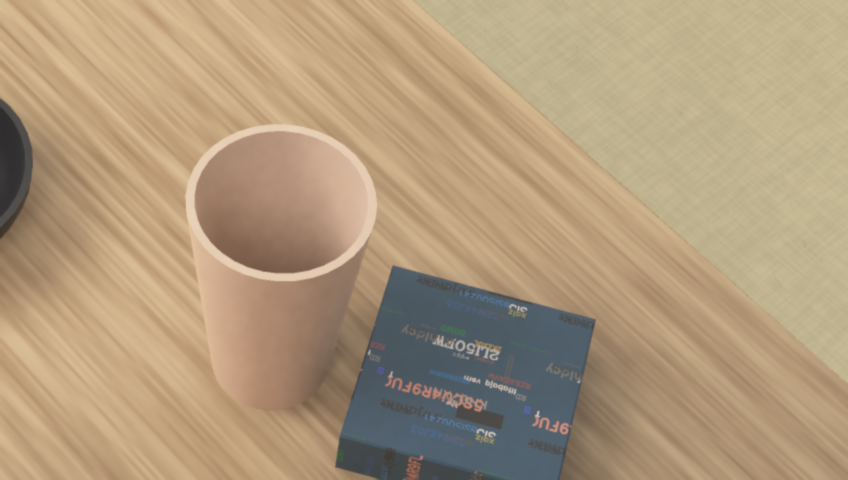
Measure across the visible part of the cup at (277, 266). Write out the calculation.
Real size ~ 6.2 cm
Edges: (198, 279), (364, 252)
Apparent size = sqrt((364 - 198)**2 + (279 - 252)**2) = 168 px
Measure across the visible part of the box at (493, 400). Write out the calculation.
Real size ~ 8.3 cm
Edges: (362, 365), (572, 421)
Apparent size = sqrt((572 - 362)**2 + (421 - 365)**2) = 217 px
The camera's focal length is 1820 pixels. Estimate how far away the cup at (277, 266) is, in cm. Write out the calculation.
Depth = focal length * real size / apparent size = 1820 * 6.2 / 168 = 67.2 cm
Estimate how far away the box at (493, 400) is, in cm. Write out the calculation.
Depth = focal length * real size / apparent size = 1820 * 8.3 / 217 = 69.6 cm
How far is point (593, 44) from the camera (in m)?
1.912
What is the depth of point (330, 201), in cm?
67.1
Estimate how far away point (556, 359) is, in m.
0.708
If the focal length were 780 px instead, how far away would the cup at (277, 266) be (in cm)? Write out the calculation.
Depth = focal length * real size / apparent size = 780 * 6.2 / 168 = 28.8 cm
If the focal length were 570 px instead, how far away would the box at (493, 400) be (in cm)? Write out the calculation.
Depth = focal length * real size / apparent size = 570 * 8.3 / 217 = 21.8 cm
